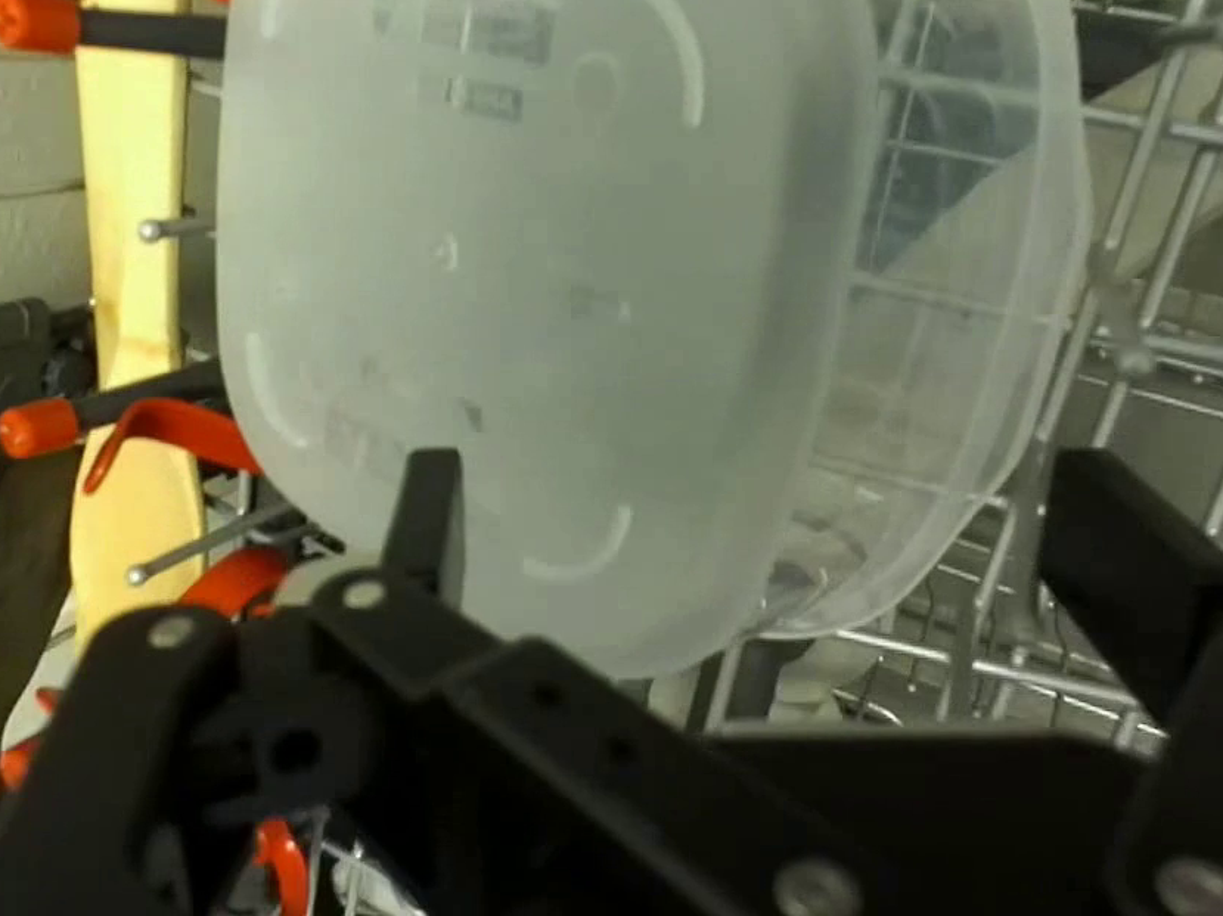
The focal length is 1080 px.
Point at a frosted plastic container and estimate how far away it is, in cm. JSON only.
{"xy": [570, 235], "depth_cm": 17.4}
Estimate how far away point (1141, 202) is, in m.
0.224
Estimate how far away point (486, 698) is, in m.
0.091
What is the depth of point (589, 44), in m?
0.165
